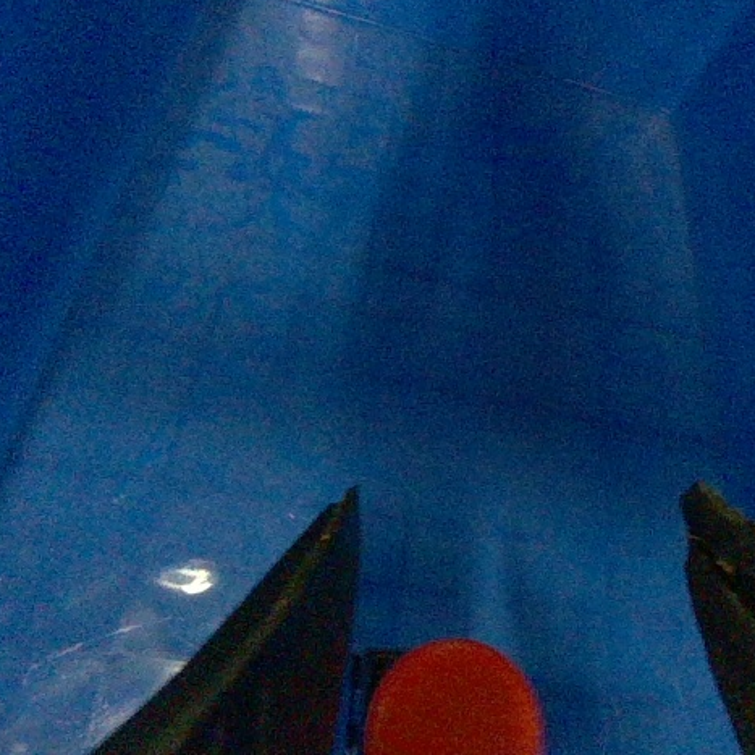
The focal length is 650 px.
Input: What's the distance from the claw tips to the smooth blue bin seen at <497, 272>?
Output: Roughly 258mm
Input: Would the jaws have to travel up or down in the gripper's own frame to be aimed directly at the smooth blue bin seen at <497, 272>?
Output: Down
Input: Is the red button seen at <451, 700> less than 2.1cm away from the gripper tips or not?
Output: Nope
